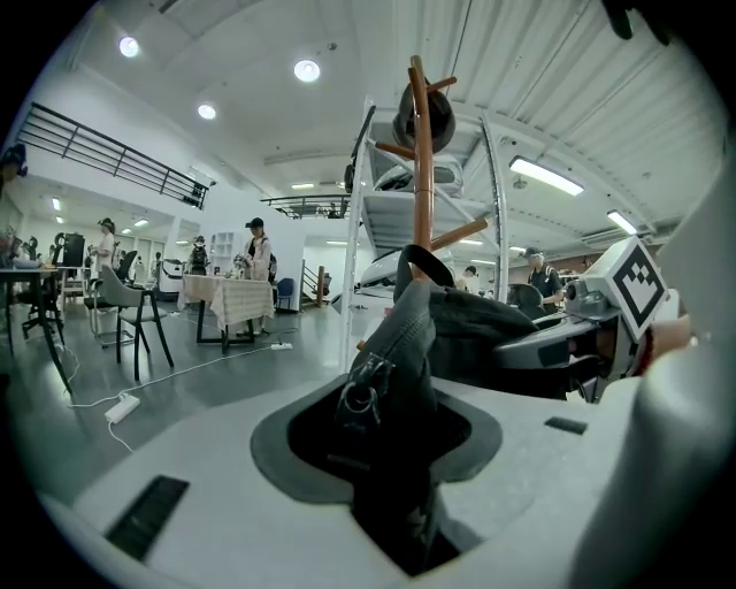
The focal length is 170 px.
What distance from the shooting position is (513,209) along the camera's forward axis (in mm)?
2738

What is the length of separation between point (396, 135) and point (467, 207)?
1.595ft

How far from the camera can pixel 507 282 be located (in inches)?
21.60

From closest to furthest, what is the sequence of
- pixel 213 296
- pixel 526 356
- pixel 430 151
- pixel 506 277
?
pixel 526 356 → pixel 430 151 → pixel 506 277 → pixel 213 296

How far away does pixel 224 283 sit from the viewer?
1223 mm

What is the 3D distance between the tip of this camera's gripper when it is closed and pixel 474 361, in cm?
9.8

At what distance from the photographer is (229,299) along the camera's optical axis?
4.153ft

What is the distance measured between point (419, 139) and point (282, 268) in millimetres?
3946

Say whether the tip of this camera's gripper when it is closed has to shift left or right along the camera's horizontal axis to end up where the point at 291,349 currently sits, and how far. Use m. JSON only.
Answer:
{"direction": "left", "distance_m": 0.918}

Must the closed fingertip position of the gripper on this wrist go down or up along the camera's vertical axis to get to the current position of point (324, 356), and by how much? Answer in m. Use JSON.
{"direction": "down", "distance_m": 0.675}

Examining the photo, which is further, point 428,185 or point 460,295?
point 428,185

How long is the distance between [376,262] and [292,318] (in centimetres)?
308.6

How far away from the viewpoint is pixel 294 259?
12.092ft

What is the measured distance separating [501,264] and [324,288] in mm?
4806

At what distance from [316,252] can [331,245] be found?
0.50 meters

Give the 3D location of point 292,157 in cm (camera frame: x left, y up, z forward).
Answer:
(220.1, 375.8, 393.4)

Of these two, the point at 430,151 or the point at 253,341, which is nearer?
the point at 430,151

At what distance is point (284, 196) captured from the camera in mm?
5072

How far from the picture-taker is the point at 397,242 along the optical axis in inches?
51.83

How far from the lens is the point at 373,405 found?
0.07 metres

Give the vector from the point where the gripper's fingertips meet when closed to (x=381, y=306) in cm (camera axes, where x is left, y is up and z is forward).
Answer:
(-3.0, -0.7, 52.0)

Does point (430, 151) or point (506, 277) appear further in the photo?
point (506, 277)

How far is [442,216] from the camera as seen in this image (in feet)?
2.52

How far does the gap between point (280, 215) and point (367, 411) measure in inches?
185.96

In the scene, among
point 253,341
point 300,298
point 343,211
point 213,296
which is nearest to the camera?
point 213,296

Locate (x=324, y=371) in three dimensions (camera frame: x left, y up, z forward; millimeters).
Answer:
(420, -742, 1476)

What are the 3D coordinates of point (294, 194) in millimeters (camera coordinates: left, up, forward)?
(2509, 3156, 5058)
